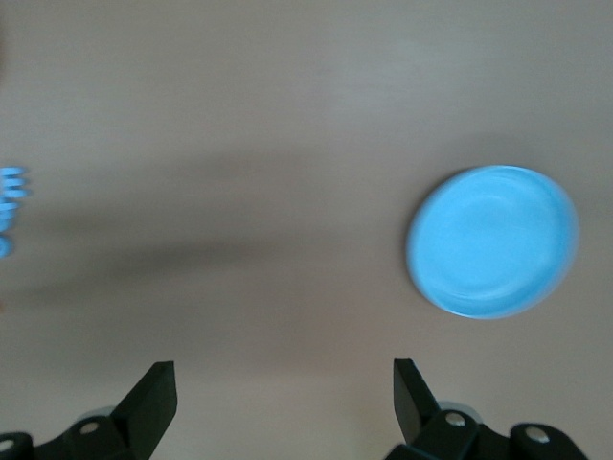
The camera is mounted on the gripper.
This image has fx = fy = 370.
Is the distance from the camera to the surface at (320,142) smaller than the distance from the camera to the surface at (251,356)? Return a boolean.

true

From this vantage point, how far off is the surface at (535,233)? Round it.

18 in

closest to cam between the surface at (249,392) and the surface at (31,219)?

the surface at (31,219)

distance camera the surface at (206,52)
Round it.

16 in

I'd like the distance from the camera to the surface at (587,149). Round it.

17 in

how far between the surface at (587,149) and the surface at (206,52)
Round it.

18 in

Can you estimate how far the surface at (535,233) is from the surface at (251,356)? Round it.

16 in

